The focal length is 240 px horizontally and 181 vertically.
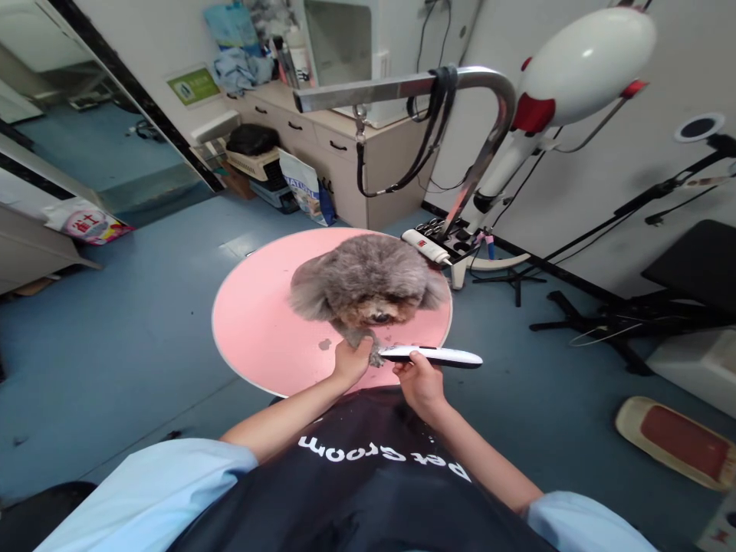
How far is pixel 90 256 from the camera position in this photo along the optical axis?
1985 mm

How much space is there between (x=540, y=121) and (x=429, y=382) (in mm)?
884

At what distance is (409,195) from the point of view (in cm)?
179.7

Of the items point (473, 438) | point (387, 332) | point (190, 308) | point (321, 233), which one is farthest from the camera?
point (190, 308)

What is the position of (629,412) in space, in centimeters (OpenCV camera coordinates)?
(129.8, 90.2, 126.4)

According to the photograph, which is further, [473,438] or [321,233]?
[321,233]

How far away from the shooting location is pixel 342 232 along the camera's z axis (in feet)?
3.245

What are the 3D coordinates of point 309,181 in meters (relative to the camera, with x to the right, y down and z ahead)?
(-0.362, -0.770, 1.477)

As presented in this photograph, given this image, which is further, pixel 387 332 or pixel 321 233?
pixel 321 233

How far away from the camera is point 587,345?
4.835ft

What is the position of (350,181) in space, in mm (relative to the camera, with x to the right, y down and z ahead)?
(-106, -738, 1426)

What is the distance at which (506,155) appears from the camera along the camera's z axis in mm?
840

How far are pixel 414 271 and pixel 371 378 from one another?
449mm

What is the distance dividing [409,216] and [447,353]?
70.59 inches

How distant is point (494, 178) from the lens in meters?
0.926

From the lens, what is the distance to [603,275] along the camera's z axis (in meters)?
1.541

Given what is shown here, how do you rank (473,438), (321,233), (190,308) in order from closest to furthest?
(473,438)
(321,233)
(190,308)

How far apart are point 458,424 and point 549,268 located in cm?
167.9

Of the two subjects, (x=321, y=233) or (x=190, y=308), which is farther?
(x=190, y=308)

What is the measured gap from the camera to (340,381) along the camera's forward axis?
0.403 meters

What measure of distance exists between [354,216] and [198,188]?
171.5cm

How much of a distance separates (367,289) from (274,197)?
6.558ft

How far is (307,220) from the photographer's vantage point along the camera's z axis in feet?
7.229
